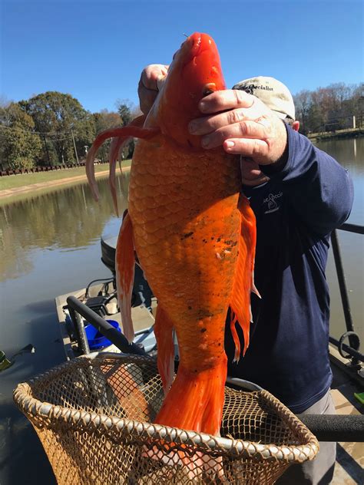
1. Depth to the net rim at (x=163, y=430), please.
The net rim at (x=163, y=430) sits about 0.87 metres away.
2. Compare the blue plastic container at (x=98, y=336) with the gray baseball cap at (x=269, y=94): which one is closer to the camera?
The gray baseball cap, by the look of it.
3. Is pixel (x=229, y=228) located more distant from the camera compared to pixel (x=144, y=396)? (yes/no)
no
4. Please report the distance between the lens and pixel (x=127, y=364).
It's roughly 1.33 metres from the lens.
